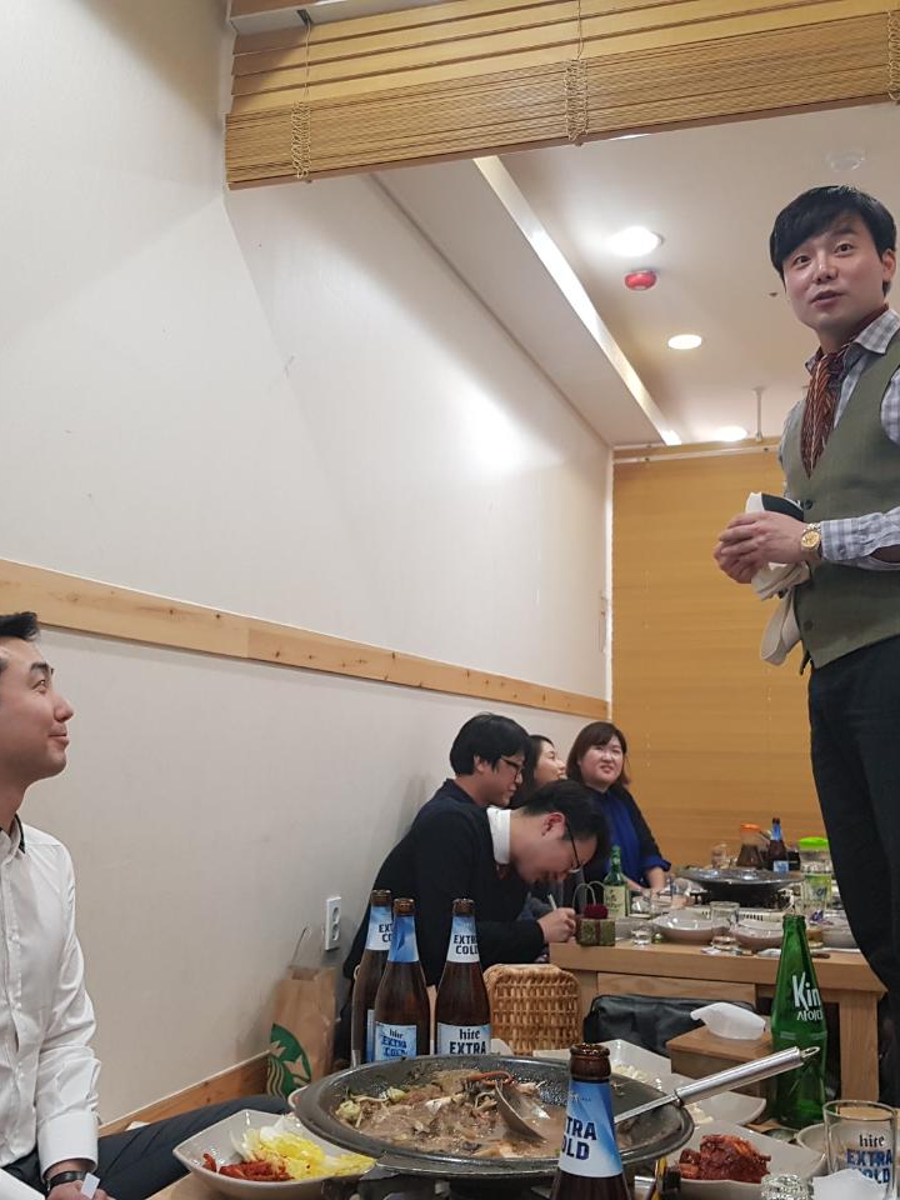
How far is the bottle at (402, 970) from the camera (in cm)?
147.9
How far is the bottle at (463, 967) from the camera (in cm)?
149.1
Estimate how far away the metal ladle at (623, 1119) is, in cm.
116.3
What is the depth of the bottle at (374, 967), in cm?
155.9
